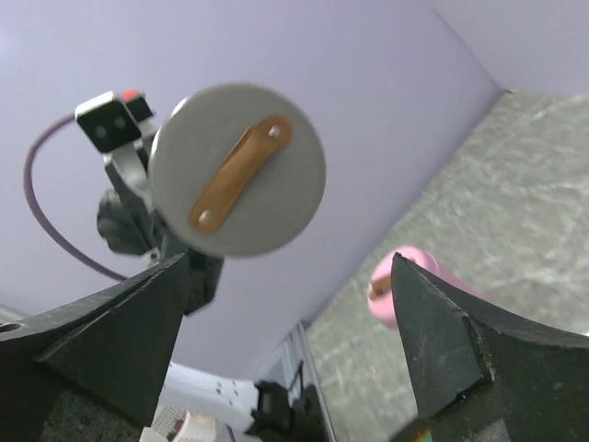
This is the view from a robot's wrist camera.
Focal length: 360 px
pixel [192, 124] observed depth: 204 mm
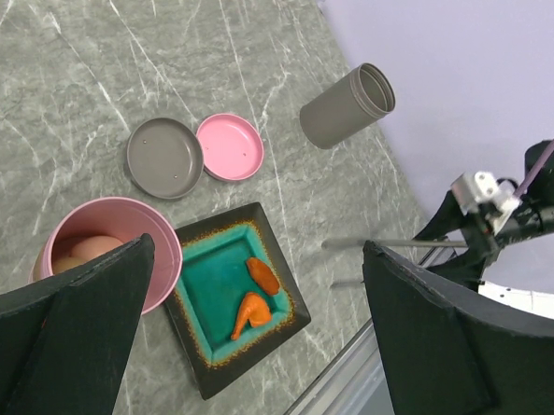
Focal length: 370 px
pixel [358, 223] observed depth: 757 mm
